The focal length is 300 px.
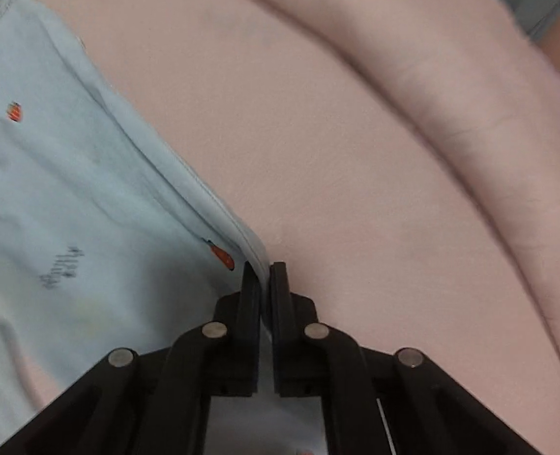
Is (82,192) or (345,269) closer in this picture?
(82,192)

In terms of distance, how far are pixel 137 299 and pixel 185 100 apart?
0.482 ft

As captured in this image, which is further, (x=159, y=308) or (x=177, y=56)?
(x=177, y=56)

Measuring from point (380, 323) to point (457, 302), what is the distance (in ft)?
0.26

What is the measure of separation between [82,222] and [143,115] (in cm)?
9.2

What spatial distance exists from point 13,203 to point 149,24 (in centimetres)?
20.7

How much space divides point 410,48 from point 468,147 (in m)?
0.10

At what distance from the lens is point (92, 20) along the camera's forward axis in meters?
0.20

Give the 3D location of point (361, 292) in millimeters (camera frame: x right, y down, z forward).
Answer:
(54, 44, 194)

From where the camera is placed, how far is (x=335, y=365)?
2.63 inches

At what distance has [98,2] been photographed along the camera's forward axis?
0.699ft

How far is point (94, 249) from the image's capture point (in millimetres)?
140

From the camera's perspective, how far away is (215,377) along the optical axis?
6.8 cm

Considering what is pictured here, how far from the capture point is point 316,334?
0.260ft

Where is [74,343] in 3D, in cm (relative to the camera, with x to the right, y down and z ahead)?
(-10.5, 6.4, 12.3)

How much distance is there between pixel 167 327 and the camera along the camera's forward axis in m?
0.14

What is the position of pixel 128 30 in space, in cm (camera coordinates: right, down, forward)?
(-14.1, -18.0, 21.2)

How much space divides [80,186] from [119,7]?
22.3 cm

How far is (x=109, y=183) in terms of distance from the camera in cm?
14.6

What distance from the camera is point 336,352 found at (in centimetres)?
7.2

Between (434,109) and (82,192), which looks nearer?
(82,192)
